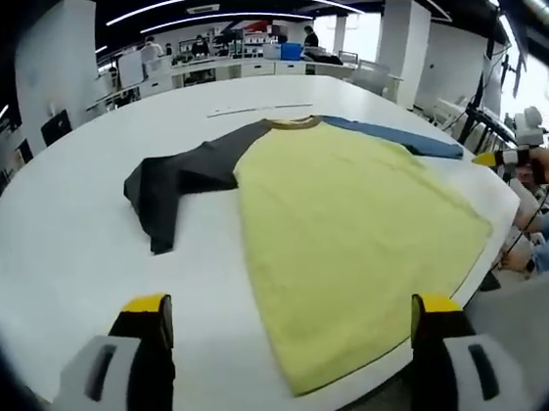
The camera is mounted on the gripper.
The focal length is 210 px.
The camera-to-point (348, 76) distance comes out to 2457 mm.
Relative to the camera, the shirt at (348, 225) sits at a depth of 211 mm.
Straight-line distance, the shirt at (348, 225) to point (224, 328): 159 mm.
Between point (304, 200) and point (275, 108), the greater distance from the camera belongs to point (275, 108).
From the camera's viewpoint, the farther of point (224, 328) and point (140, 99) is point (140, 99).
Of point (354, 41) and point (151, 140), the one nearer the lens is point (151, 140).
